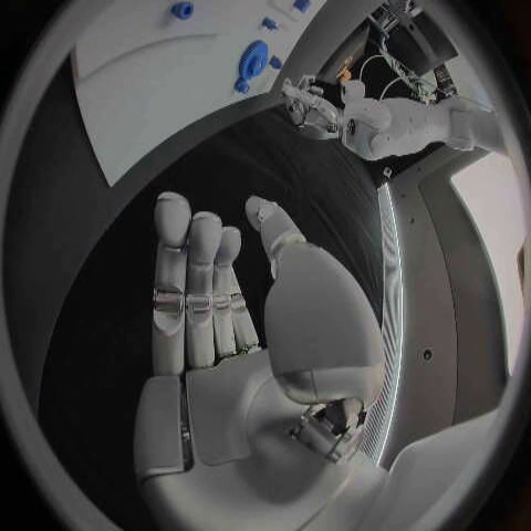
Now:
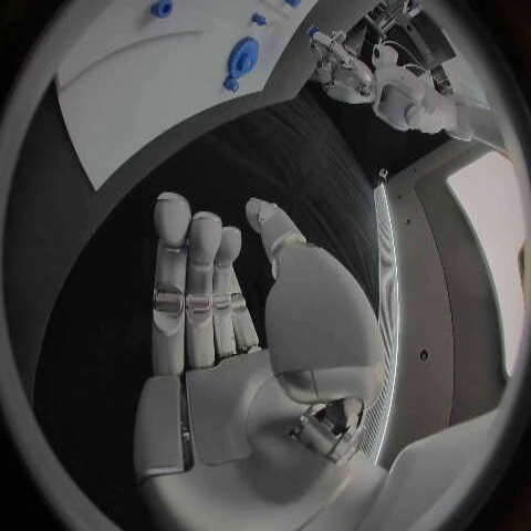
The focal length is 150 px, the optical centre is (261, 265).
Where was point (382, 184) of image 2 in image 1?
[386, 183]
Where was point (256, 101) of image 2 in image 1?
[263, 102]
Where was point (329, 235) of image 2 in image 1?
[333, 234]
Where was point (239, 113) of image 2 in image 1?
[248, 114]
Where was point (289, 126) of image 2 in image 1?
[293, 126]
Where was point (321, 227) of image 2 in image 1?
[326, 226]
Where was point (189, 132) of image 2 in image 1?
[201, 132]
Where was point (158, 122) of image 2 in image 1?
[174, 121]
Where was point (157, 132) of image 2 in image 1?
[172, 131]
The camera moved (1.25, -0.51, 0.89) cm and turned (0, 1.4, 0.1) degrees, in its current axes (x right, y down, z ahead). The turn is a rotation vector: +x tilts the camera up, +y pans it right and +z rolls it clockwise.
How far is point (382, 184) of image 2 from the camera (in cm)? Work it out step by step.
Same point in image 1: (386, 183)
Lens distortion: too large to triangulate
Estimated depth ≈ 228.3 cm
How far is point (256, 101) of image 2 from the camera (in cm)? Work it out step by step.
Same point in image 1: (263, 102)
Lens distortion: too large to triangulate
Estimated depth ≈ 31.9 cm
